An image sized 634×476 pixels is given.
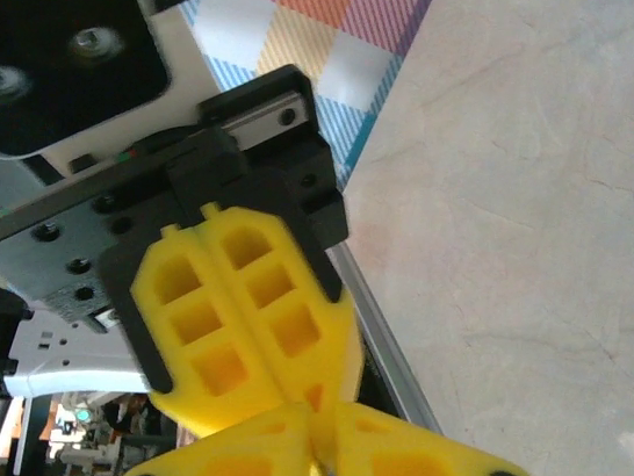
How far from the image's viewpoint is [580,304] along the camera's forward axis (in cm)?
29.5

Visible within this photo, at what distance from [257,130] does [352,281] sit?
45.7cm

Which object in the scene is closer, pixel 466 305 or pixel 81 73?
pixel 81 73

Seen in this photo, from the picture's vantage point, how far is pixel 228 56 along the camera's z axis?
0.591m

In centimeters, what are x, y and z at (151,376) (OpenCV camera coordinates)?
(-3.6, 3.0, 9.8)

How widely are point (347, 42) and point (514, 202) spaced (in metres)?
0.363

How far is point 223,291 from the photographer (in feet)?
0.347

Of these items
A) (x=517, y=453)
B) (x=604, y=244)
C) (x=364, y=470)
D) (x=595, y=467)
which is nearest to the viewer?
(x=364, y=470)

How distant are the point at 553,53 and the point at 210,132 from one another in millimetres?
340

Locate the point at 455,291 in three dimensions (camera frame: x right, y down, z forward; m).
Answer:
(0.123, 0.048, 0.404)

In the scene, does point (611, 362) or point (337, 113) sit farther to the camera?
point (337, 113)

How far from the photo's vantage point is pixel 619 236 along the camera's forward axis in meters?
0.281

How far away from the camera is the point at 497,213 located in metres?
0.379

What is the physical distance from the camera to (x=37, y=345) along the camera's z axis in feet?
1.221

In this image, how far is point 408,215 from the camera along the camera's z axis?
498 mm

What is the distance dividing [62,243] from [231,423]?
67mm

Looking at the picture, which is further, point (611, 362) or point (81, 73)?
point (611, 362)

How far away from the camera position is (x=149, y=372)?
99 mm

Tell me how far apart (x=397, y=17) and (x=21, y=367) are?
58.7 cm

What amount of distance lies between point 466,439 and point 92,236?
1.100ft

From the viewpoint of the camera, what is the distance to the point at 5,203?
0.622 feet

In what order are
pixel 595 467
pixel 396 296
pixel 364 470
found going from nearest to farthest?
pixel 364 470, pixel 595 467, pixel 396 296

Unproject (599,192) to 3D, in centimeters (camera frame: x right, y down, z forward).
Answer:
(18.6, -3.0, 30.0)
